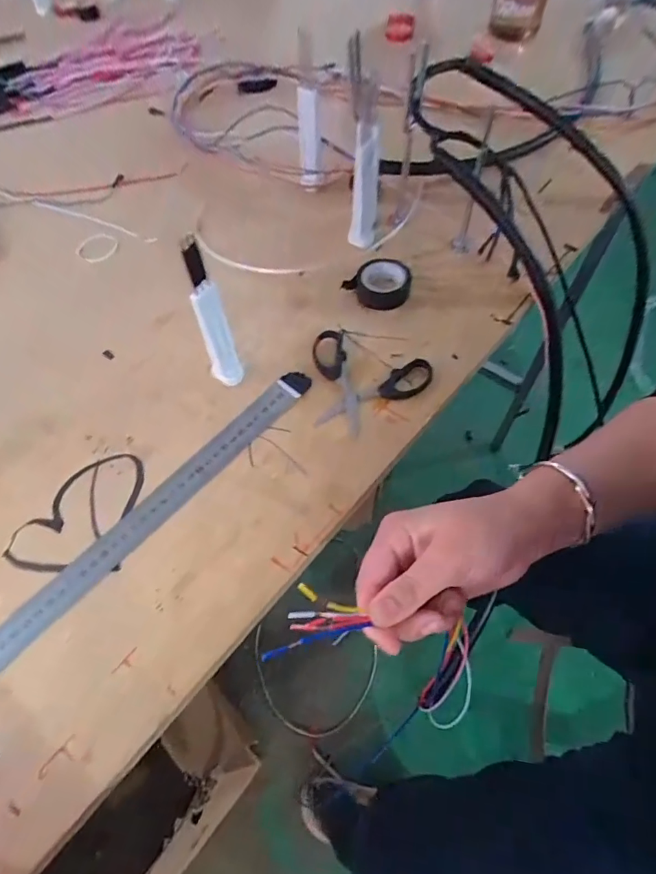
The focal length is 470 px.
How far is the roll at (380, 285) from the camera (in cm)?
47.8
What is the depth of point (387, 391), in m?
0.42
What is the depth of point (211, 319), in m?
0.37
